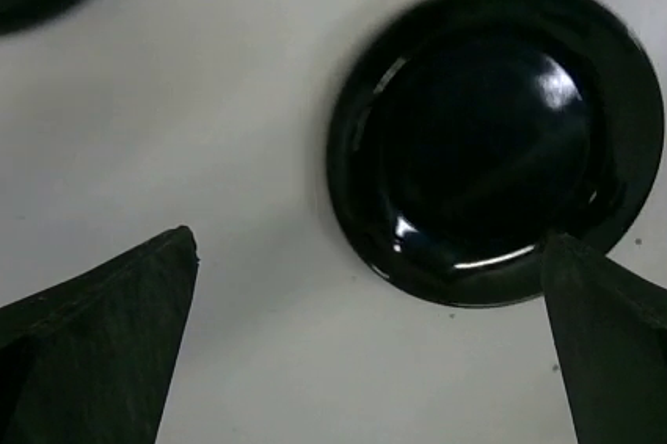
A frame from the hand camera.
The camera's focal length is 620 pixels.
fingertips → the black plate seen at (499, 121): 135 millimetres.
